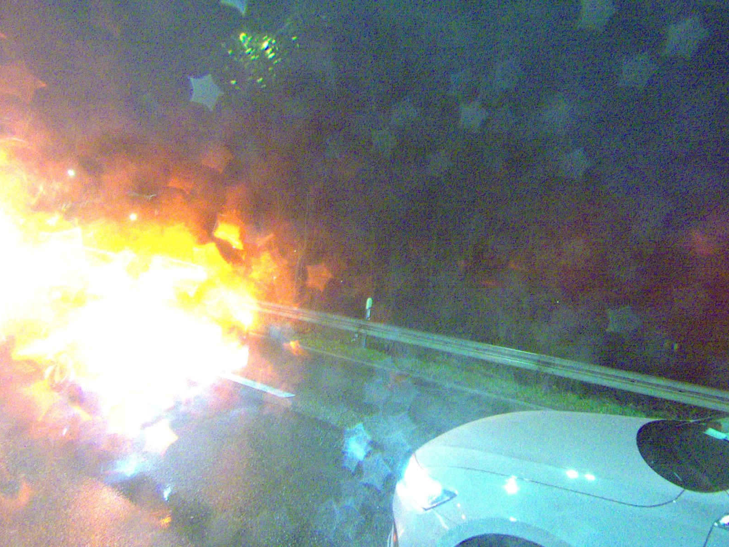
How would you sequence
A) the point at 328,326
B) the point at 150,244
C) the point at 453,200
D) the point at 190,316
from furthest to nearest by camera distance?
the point at 150,244
the point at 453,200
the point at 328,326
the point at 190,316

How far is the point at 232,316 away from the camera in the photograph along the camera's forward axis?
513 centimetres

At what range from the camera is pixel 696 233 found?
13.1m

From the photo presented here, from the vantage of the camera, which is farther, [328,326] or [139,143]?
[139,143]

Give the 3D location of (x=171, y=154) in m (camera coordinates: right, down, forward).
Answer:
(-15.31, -9.12, 36.99)

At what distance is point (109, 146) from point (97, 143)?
1670 mm

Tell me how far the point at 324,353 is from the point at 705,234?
11641mm

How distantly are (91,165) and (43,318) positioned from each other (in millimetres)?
43861

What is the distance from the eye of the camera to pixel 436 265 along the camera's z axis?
52.1 ft

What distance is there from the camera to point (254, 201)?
690 inches

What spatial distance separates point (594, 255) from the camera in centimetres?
1432

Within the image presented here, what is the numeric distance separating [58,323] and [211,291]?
152 cm

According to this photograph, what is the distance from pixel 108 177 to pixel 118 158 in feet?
7.65

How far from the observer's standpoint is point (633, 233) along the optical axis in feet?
74.3

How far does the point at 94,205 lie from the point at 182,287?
1473 inches

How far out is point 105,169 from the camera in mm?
35807

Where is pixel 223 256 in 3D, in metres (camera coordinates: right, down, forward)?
(-5.67, -0.66, 18.61)

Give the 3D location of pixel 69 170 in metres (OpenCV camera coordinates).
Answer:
(-22.52, -7.51, 35.93)

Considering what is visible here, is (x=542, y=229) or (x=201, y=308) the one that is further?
(x=542, y=229)

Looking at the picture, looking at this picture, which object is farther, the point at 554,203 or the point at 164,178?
the point at 164,178

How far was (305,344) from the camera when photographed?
10.4m

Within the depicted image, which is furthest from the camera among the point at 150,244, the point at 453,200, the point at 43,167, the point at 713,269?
the point at 43,167

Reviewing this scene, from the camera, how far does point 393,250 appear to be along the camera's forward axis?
52.7ft
